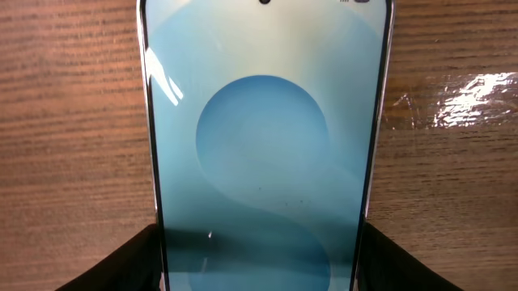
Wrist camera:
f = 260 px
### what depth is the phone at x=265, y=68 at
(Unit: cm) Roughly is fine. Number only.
7

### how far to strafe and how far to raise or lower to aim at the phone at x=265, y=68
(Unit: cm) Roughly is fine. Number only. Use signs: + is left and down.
(+0, -6)

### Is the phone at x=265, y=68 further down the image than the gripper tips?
no

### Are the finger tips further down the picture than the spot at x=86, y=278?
no

